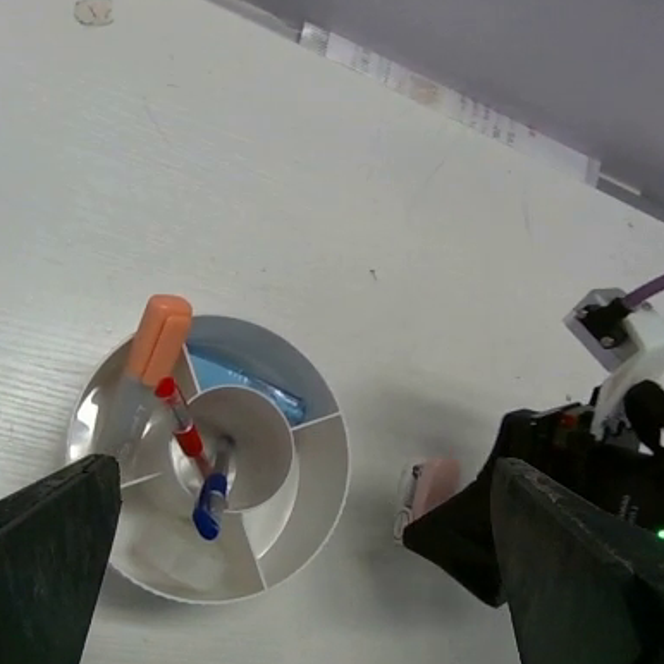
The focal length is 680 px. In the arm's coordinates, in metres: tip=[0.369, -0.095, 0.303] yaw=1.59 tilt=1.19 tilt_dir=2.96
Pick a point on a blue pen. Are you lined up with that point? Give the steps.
Blue pen: at (210, 506)
Spot straight below the gripper: (98, 536)
Offset right in the picture ~ 0.025 m
Offset up in the picture ~ 0.007 m
Picture right, in the arm's axes = (cos(yaw), sin(yaw)) = (cos(1.59), sin(1.59)) = (-0.019, 1.000)
Picture up, in the arm's axes = (-sin(yaw), cos(yaw)) = (-1.000, -0.019)
Move = offset right * picture right + offset up * picture up = 0.025 * (-0.019, 1.000) + 0.007 * (-1.000, -0.019) = (-0.007, 0.025) m
New position = tip + move = (0.369, -0.095) + (-0.007, 0.025) = (0.362, -0.070) m
Distance to move = sqrt((-0.007)**2 + 0.025**2) = 0.026 m
Lined up (within 0.02 m)? 0.026 >= 0.02, so no
